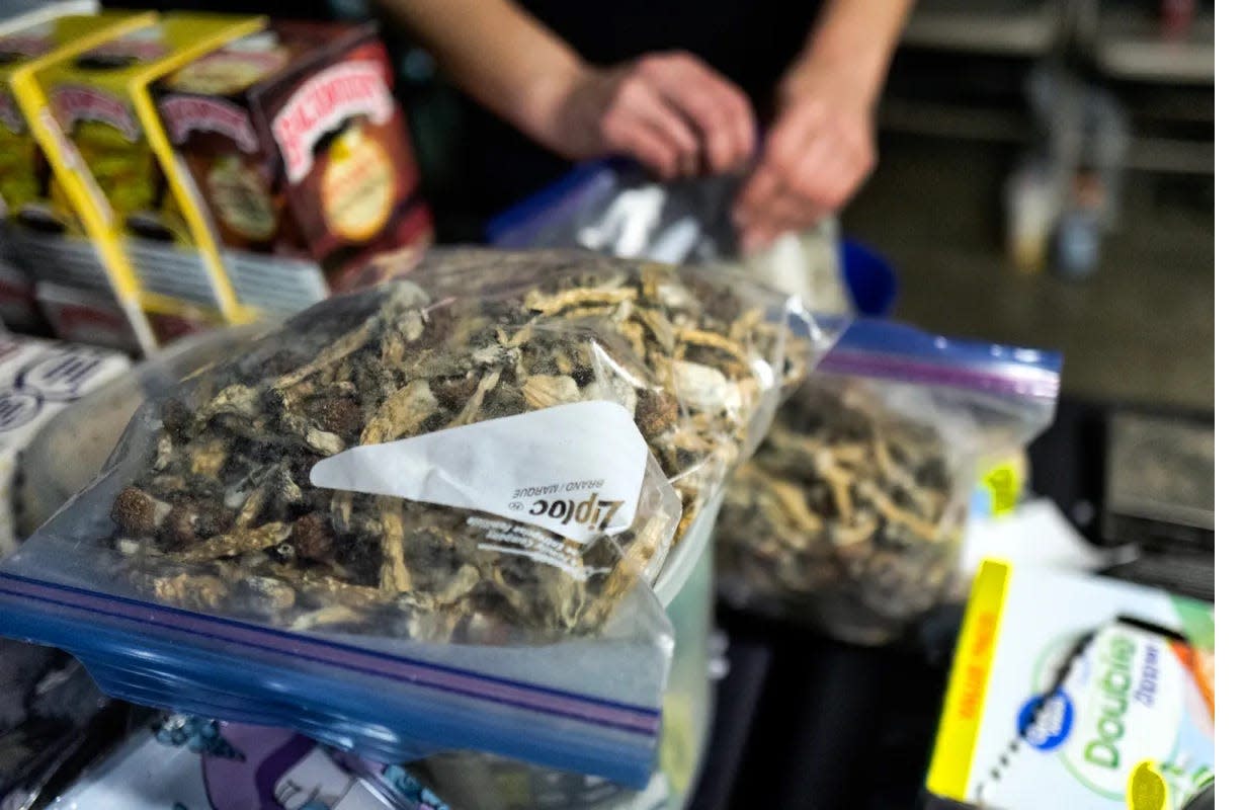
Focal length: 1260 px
What's the depth of the ziploc bag located at (671,230) in this frame in mm? Format: JSON
=> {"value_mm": 770}
I want to know how far the zipper seal on bag located at (940,361) is from the ziploc bag located at (671,230). Use mm. Format: JSON
=> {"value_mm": 224}
